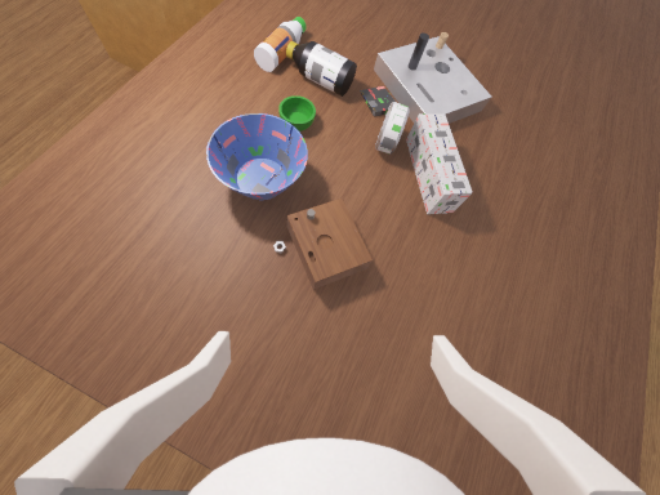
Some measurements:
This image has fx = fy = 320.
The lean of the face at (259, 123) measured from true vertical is 22 deg.
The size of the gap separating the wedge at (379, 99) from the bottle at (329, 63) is 2.1 cm.
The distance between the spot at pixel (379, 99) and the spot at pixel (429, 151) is 19.1 cm.
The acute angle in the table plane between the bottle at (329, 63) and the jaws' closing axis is 29 deg.
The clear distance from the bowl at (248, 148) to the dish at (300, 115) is 5.3 cm.
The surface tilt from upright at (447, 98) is 90 deg.
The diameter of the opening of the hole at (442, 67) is 3.4 cm.
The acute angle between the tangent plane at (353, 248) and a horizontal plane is 0 deg.
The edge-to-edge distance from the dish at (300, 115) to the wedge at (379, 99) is 12.1 cm.
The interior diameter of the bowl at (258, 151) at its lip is 14.6 cm.
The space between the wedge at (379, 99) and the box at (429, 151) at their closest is 7.1 cm.
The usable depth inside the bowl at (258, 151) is 7.0 cm.
